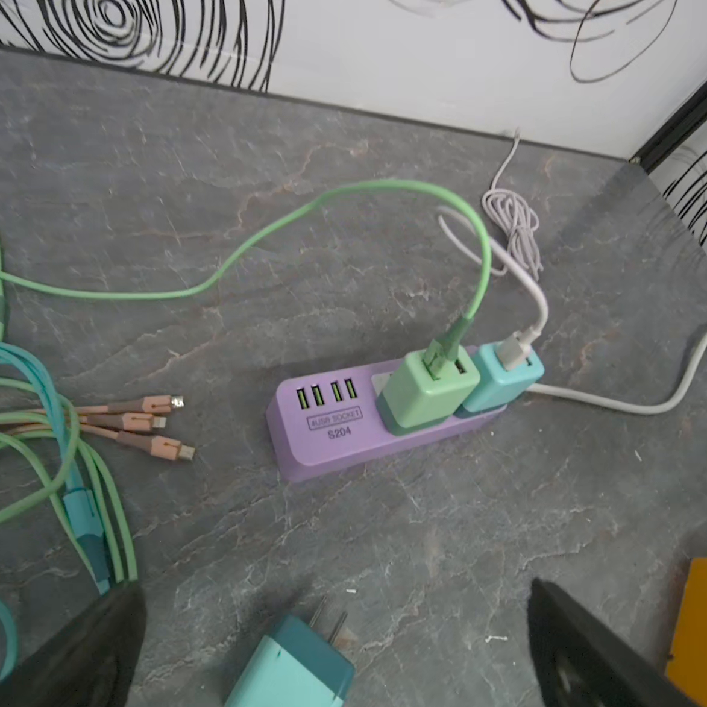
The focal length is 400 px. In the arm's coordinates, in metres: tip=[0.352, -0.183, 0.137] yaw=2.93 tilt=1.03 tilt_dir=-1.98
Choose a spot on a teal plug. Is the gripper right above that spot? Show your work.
Teal plug: pixel (293, 684)
Going straight down, the gripper lands at: (247, 613)
Error right in the image ≈ 0.019 m
Error up in the image ≈ -0.025 m
Image right, in the arm's axes = (cos(yaw), sin(yaw)) = (cos(2.93), sin(2.93)) = (-0.978, 0.210)
Image up, in the arm's axes = (-sin(yaw), cos(yaw)) = (-0.210, -0.978)
Move = error right × image right + error up × image up = 0.019 × (-0.978, 0.210) + (-0.025) × (-0.210, -0.978) = (-0.013, 0.028) m
Target = tip + move = (0.352, -0.183) + (-0.013, 0.028) = (0.339, -0.155) m
Distance to move = √((-0.013)² + 0.028²) = 0.031 m
Lined up (within 0.02 m)? 0.031 ≥ 0.02, so no
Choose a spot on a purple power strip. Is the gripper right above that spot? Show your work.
Purple power strip: pixel (325, 438)
Going straight down, the gripper lands at: (247, 613)
Error right in the image ≈ 0.030 m
Error up in the image ≈ 0.078 m
Image right, in the arm's axes = (cos(yaw), sin(yaw)) = (cos(2.93), sin(2.93)) = (-0.978, 0.210)
Image up, in the arm's axes = (-sin(yaw), cos(yaw)) = (-0.210, -0.978)
Move = error right × image right + error up × image up = 0.030 × (-0.978, 0.210) + 0.078 × (-0.210, -0.978) = (-0.046, -0.070) m
Target = tip + move = (0.352, -0.183) + (-0.046, -0.070) = (0.306, -0.253) m
Distance to move = √((-0.046)² + (-0.070)²) = 0.084 m
Lined up (within 0.02 m)? 0.084 ≥ 0.02, so no
